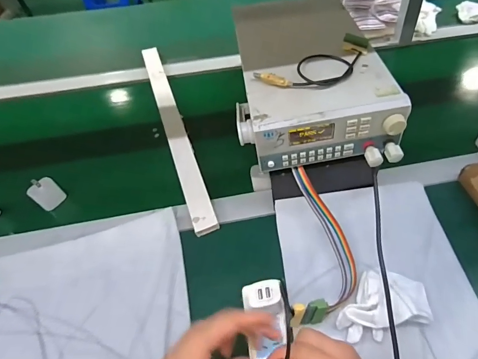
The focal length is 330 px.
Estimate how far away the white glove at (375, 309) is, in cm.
44.5
